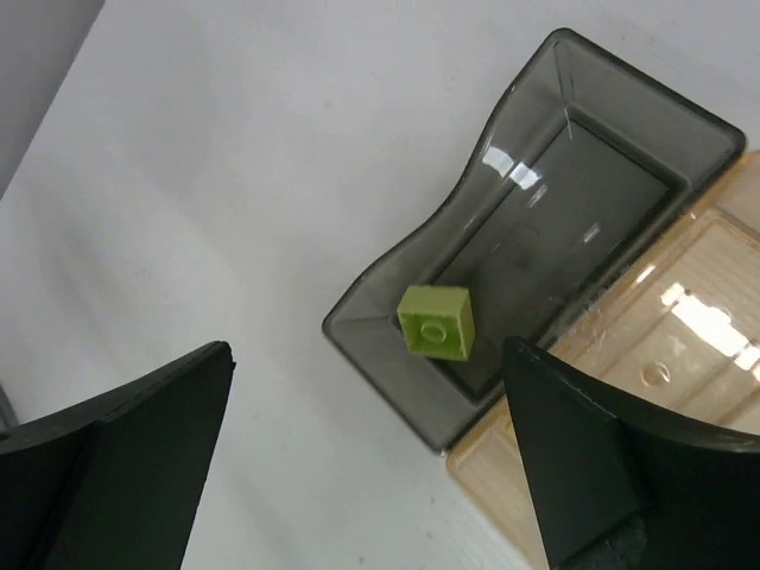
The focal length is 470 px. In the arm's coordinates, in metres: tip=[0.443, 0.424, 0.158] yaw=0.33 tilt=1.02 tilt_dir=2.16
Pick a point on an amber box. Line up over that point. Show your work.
Amber box: at (665, 346)
Going straight down, the gripper lands at: (444, 343)
Error right in the picture: about 0.098 m
Error up in the picture: about -0.003 m
Picture right, in the arm's axes = (cos(yaw), sin(yaw)) = (cos(0.33), sin(0.33)) = (0.946, 0.324)
Picture up, in the arm's axes = (-sin(yaw), cos(yaw)) = (-0.324, 0.946)
Move = error right * picture right + error up * picture up = 0.098 * (0.946, 0.324) + (-0.003) * (-0.324, 0.946) = (0.094, 0.029) m
New position = tip + move = (0.443, 0.424) + (0.094, 0.029) = (0.537, 0.453) m
Length of the move = sqrt(0.094^2 + 0.029^2) = 0.098 m
Lined up to begin with (within 0.02 m)? 0.098 >= 0.02, so no
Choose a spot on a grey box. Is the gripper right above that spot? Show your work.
Grey box: at (368, 347)
Going straight down, the gripper lands at: (444, 343)
Error right in the picture: about -0.031 m
Error up in the picture: about -0.002 m
Picture right, in the arm's axes = (cos(yaw), sin(yaw)) = (cos(0.33), sin(0.33)) = (0.946, 0.324)
Picture up, in the arm's axes = (-sin(yaw), cos(yaw)) = (-0.324, 0.946)
Move = error right * picture right + error up * picture up = -0.031 * (0.946, 0.324) + (-0.002) * (-0.324, 0.946) = (-0.029, -0.012) m
New position = tip + move = (0.443, 0.424) + (-0.029, -0.012) = (0.414, 0.412) m
Length of the move = sqrt((-0.029)^2 + (-0.012)^2) = 0.031 m
Lined up (within 0.02 m)? 0.031 >= 0.02, so no
